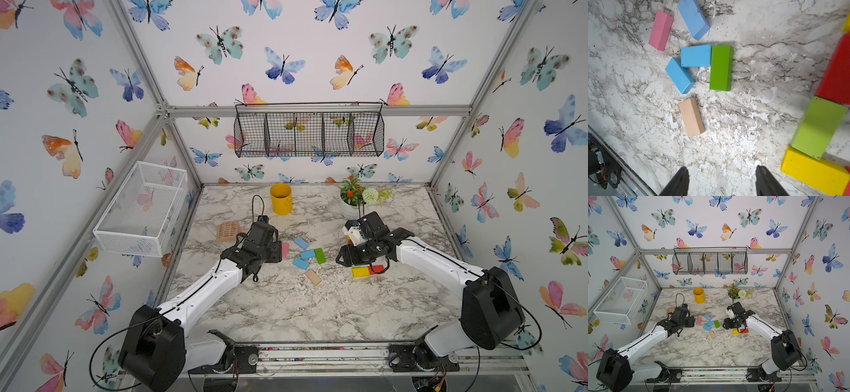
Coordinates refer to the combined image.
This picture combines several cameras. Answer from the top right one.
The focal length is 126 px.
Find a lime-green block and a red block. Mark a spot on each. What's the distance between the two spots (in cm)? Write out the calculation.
Lime-green block: at (818, 126), depth ≈ 13.8 cm
Red block: at (849, 67), depth ≈ 12.3 cm
Offset in the image plane ≈ 5.9 cm
Depth offset = 13.8 - 12.3 = 1.5 cm
Straight-line distance = √(offset in the image plane² + depth offset²) = √(5.9² + 1.5²) = 6.1 cm
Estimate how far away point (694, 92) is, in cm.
22.4
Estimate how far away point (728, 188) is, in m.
0.210
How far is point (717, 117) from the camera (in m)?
0.208
